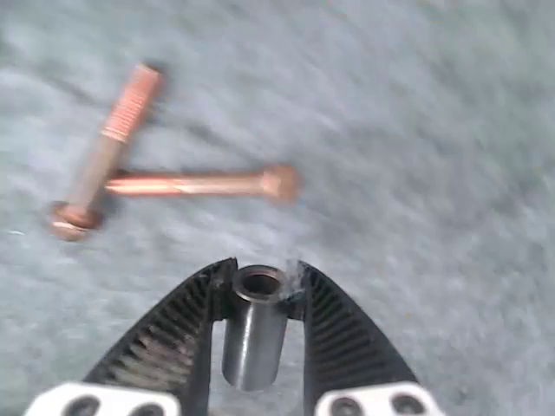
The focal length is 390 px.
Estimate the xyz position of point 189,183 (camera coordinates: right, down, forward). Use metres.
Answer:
(-0.040, -0.011, 0.163)

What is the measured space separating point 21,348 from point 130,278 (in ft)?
0.239

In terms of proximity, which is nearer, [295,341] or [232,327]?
[232,327]

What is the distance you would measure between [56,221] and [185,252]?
2.19 inches

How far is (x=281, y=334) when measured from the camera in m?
0.120

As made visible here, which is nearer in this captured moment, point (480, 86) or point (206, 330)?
point (206, 330)

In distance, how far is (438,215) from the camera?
16.8cm

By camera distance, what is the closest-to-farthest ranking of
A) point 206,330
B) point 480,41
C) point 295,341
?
point 206,330
point 480,41
point 295,341

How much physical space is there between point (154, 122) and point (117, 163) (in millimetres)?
24

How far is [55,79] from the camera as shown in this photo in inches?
5.97

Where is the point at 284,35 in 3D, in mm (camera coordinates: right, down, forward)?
(0, -64, 145)

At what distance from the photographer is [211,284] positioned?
11.3 cm

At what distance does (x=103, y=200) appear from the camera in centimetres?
16.8

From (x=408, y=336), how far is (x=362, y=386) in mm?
118

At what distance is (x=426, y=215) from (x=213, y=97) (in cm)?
10.1

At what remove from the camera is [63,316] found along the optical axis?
187 mm

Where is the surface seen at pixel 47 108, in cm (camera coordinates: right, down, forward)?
(-9.4, -4.0, 15.5)

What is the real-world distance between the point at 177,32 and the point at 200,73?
16 millimetres

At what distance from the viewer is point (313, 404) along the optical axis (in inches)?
3.07

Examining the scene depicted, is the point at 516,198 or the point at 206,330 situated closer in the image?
the point at 206,330

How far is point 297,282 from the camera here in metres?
0.121

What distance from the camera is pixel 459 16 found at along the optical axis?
0.142 m

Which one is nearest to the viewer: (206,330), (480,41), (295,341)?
(206,330)
